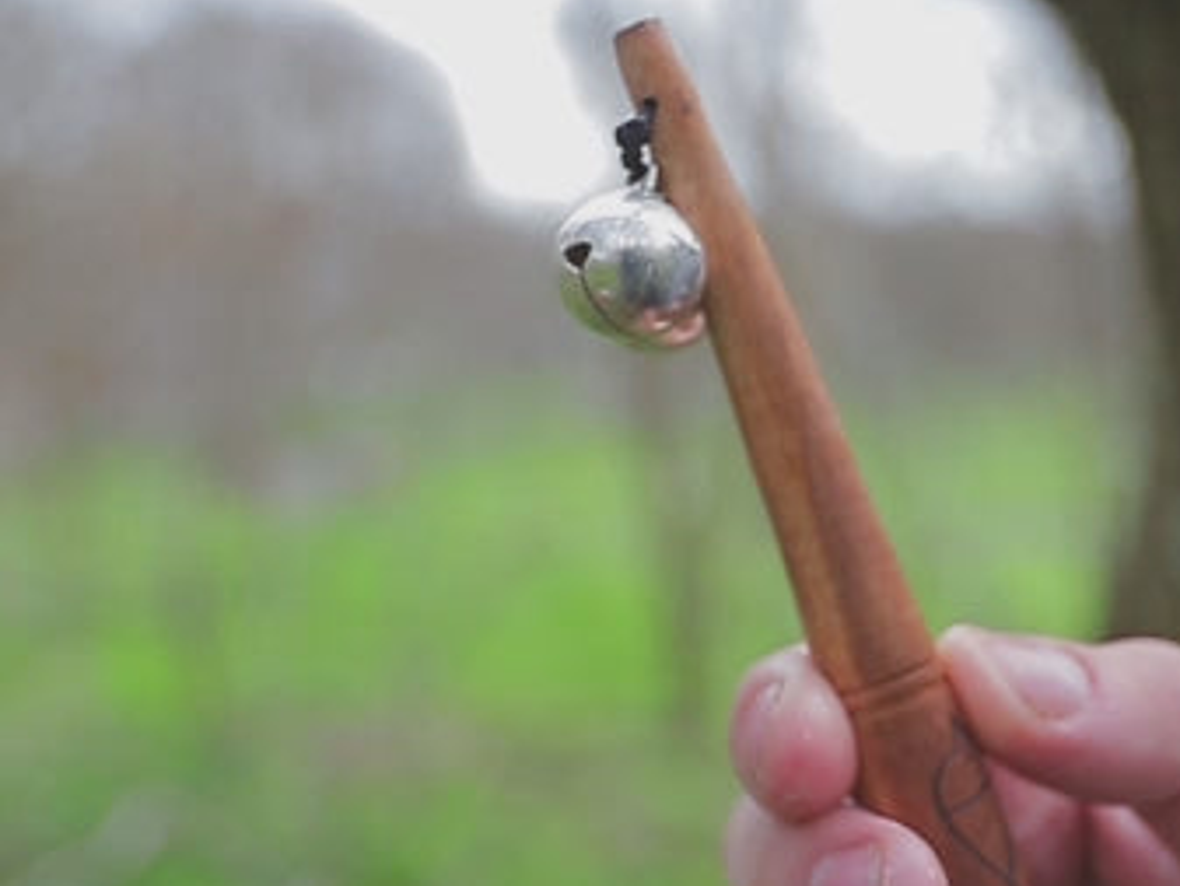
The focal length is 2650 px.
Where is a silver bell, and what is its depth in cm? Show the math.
Pixel: (632, 267)
Edge pixels: (586, 201), (688, 344)
Apparent size = sqrt((688 - 586)^2 + (344 - 201)^2) = 176 px
Physical size ≈ 2.3 cm
Depth = focal length * physical size / apparent size = 2650 * 2.3 / 176 = 34.6 cm
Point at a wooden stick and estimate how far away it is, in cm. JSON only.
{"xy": [838, 534], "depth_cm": 36.3}
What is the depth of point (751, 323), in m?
0.359
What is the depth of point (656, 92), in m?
0.359
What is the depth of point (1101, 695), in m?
0.391
